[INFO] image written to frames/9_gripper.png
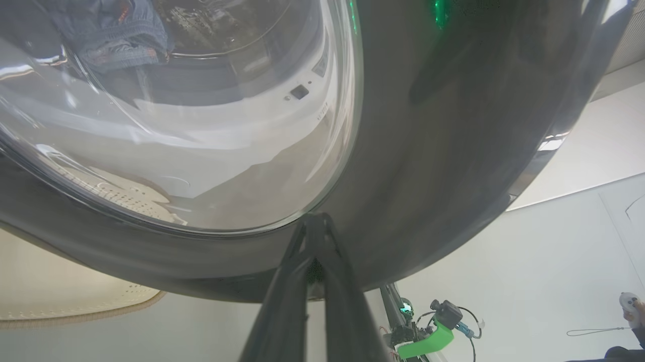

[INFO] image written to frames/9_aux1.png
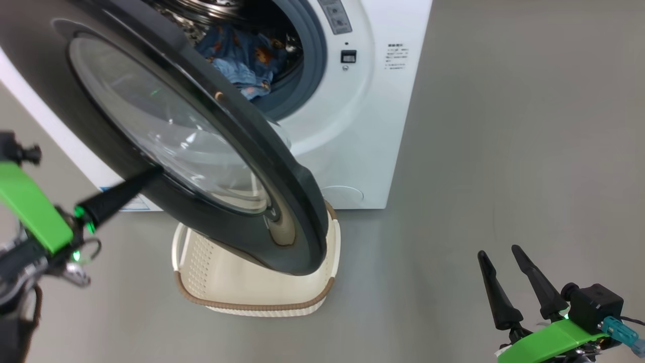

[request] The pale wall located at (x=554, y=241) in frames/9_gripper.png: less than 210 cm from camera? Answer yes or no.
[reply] Yes.
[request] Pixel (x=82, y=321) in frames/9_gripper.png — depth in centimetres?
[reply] Approx. 38.9 cm.
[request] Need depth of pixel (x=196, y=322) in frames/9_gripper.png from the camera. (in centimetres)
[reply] Approx. 53.0 cm.
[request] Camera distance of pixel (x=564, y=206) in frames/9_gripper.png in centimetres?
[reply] Approx. 100.1 cm.
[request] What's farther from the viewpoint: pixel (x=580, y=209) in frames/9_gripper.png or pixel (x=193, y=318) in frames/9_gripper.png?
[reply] Pixel (x=580, y=209) in frames/9_gripper.png.
